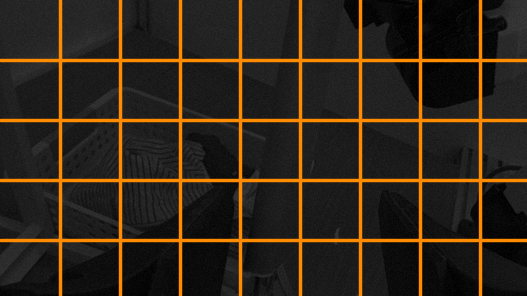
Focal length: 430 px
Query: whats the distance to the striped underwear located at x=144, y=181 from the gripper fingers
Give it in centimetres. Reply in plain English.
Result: Measured at the fingertips, my distance to the striped underwear located at x=144, y=181 is 32.8 cm.
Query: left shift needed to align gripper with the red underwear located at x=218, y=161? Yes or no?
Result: Yes.
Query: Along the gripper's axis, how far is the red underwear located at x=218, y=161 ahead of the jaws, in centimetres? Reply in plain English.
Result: The approach-axis offset between the TCP and the red underwear located at x=218, y=161 is 26.5 cm.
